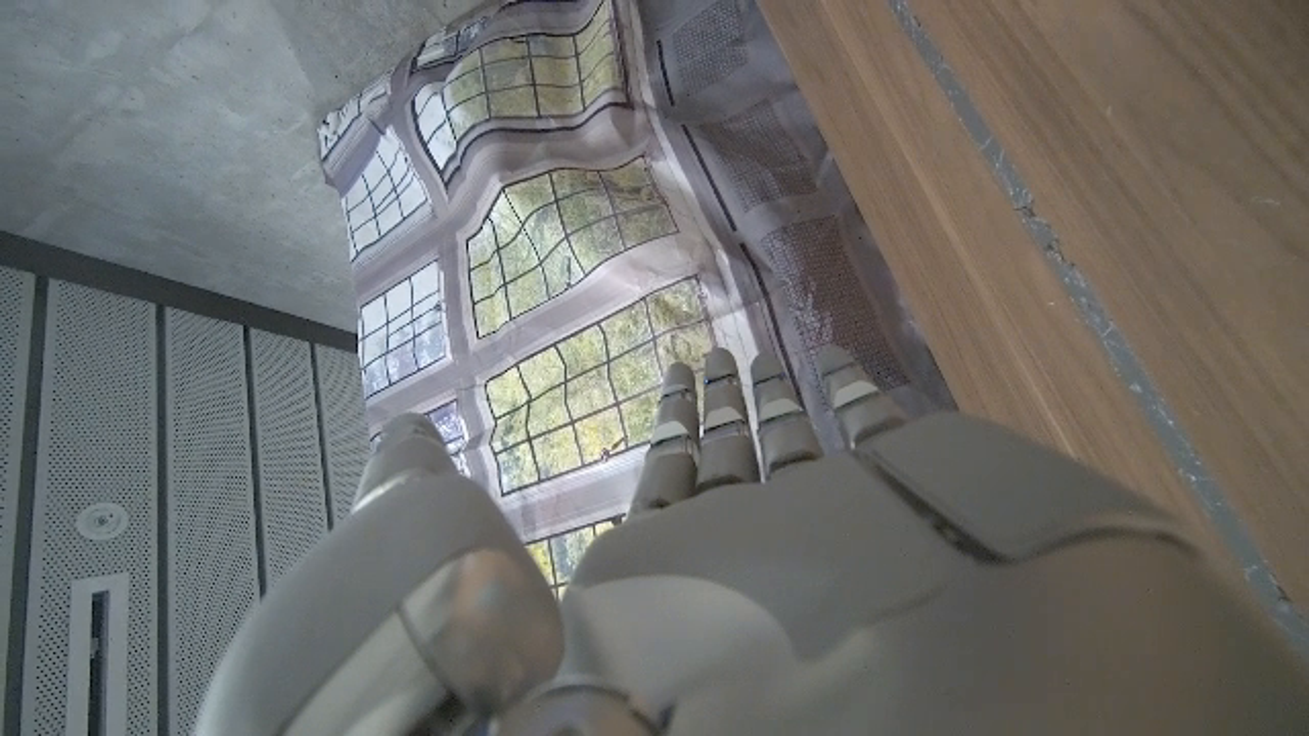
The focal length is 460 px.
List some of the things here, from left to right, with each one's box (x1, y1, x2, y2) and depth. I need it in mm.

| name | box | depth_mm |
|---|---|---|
| perforated grey panel | [166, 309, 258, 734] | 1152 |
| perforated grey panel | [252, 331, 325, 587] | 1350 |
| perforated grey panel | [315, 346, 370, 523] | 1589 |
| grid window | [344, 131, 430, 260] | 849 |
| grid window | [358, 262, 448, 397] | 761 |
| grid window | [370, 401, 470, 476] | 705 |
| grid window | [413, 2, 624, 176] | 699 |
| grid window | [413, 18, 489, 72] | 791 |
| grid window | [466, 157, 677, 337] | 620 |
| grid window | [487, 278, 712, 493] | 578 |
| grid window | [526, 517, 622, 599] | 573 |
| perforated grey panel | [673, 0, 747, 96] | 679 |
| perforated grey panel | [699, 100, 816, 211] | 588 |
| brown wooden panel | [761, 0, 1213, 542] | 339 |
| perforated grey panel | [763, 217, 908, 388] | 513 |

